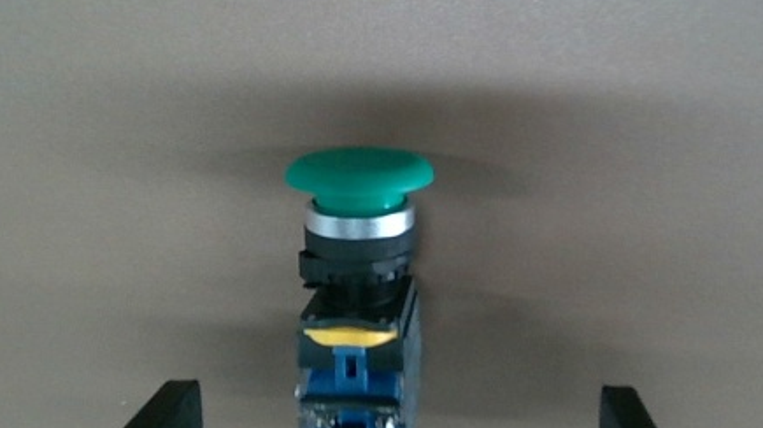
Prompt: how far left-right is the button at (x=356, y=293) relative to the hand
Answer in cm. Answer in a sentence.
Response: To be in line with the button at (x=356, y=293), the fingertips should slide 1.4 cm left.

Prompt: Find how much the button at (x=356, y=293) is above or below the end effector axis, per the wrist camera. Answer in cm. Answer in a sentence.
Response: The tool-frame vertical offset from the gripper line to the button at (x=356, y=293) comes out to 2.2 cm up.

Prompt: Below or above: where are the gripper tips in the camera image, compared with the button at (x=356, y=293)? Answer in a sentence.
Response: In the camera image, the gripper tips are below the button at (x=356, y=293).

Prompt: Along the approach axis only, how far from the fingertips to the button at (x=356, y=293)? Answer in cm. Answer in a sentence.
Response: The along-axis distance from the fingertips to the button at (x=356, y=293) works out to 1.7 cm.

